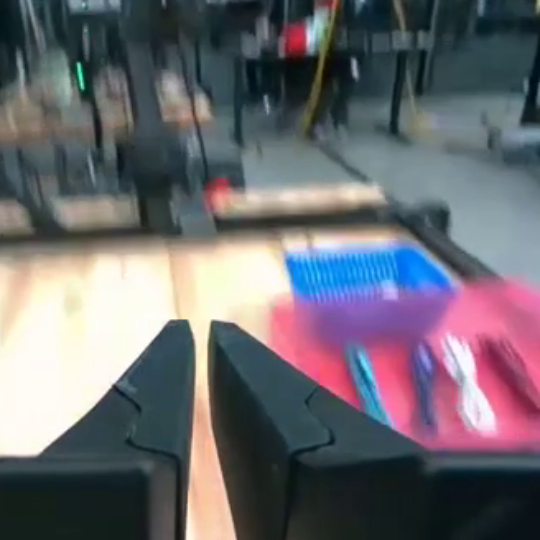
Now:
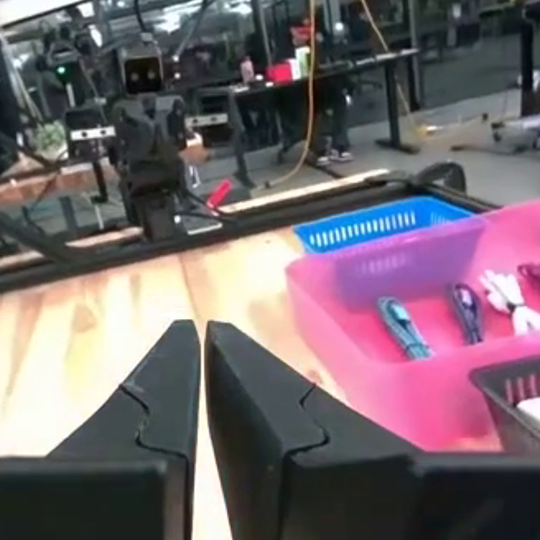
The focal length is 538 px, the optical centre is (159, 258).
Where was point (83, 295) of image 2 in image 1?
[73, 271]
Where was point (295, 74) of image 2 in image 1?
[309, 47]
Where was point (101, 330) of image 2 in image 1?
[87, 318]
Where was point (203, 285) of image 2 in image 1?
[188, 282]
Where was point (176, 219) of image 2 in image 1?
[173, 212]
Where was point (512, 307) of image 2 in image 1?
[465, 379]
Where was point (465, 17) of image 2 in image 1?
[488, 9]
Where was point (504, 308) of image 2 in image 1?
[458, 380]
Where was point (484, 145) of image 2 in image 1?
[478, 147]
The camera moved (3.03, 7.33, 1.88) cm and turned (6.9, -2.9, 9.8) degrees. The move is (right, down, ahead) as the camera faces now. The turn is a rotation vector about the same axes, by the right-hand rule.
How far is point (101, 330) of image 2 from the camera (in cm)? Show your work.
Same point in image 1: (87, 318)
Lens distortion: small
Corrected for the turn = (87, 318) rotated by (-6.9, 2.9, -9.8) degrees = (130, 393)
Parallax in y = 393 - 330 = 63 px
Pixels from centre = 393 - 258 = 135 px
Depth = (focal length · move down - pixels from centre · move ahead) / parallax = (538 · 7.33 - 135 · 1.88) / 63 = (3943.54 - 253.8) / 63 = 3689.74 / 63 = 58.6 cm
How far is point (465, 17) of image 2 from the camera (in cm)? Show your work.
Same point in image 1: (488, 9)
Lens distortion: small
Corrected for the turn = (488, 9) rotated by (-6.9, 2.9, -9.8) degrees = (466, 25)
Parallax in y = 25 - 17 = 8 px, too small to triangulate
Estimated depth ≈ 448.7 cm
